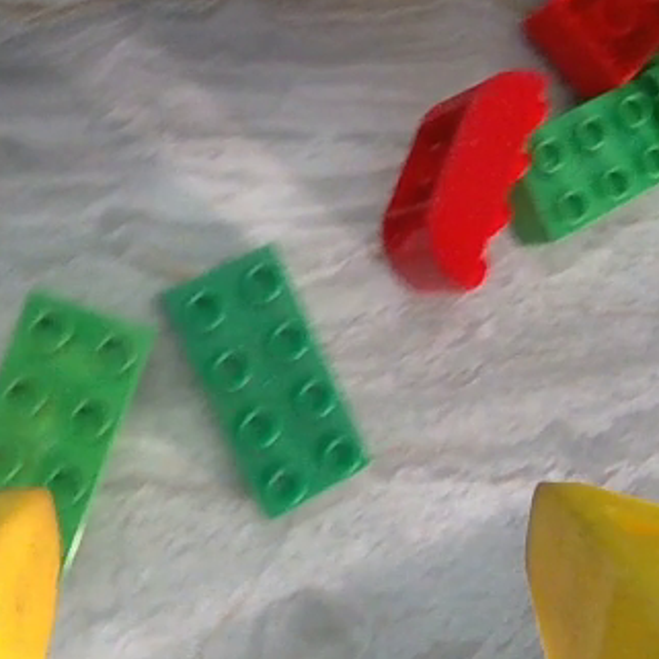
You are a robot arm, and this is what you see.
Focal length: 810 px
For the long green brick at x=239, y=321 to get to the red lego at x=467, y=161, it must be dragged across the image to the right.
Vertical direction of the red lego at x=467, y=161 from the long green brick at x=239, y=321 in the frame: up
